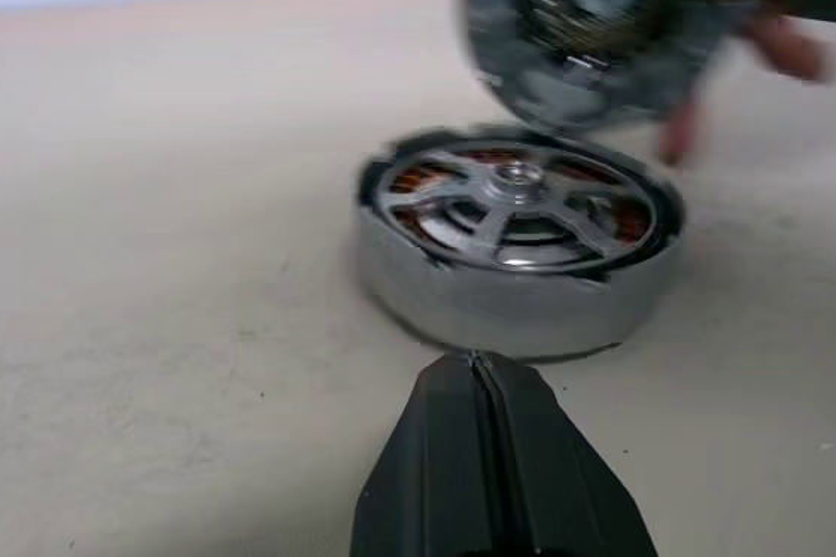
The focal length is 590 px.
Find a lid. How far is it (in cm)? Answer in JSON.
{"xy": [584, 36], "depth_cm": 15.1}
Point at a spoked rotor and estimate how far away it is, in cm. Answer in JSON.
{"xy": [517, 209], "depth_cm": 16.1}
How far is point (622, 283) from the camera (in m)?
0.15
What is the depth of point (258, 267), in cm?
19.4
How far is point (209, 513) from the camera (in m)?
0.12
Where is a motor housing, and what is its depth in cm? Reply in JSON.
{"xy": [517, 282], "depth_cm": 14.4}
